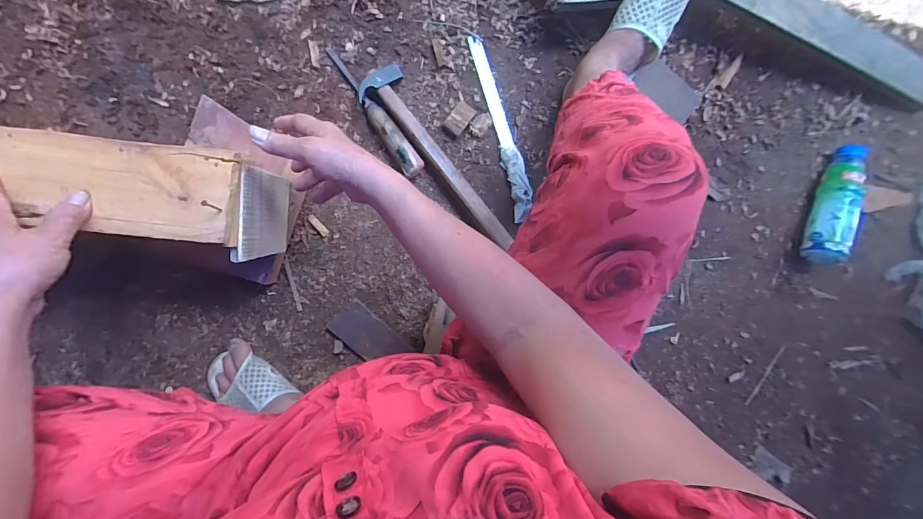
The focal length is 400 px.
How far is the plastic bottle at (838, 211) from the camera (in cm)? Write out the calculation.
Endpoints: (855, 144), (820, 264)
True span ≈ 21.6 cm
Span in pixels = √((855 - 820)² + (264 - 144)²) = 125 px
Depth = focal length × true span / span in pixels = 400 × 21.6 / 125 = 69.1 cm
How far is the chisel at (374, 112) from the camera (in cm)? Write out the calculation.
Endpoints: (325, 50), (417, 174)
True span ≈ 22.9 cm
Span in pixels = √((417 - 325)² + (174 - 50)²) = 154 px
Depth = focal length × true span / span in pixels = 400 × 22.9 / 154 = 59.5 cm
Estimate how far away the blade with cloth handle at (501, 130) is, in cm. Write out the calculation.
Endpoints: (476, 35), (524, 219)
True span ≈ 29.7 cm
Span in pixels = √((524 - 476)² + (219 - 35)²) = 190 px
Depth = focal length × true span / span in pixels = 400 × 29.7 / 190 = 62.5 cm
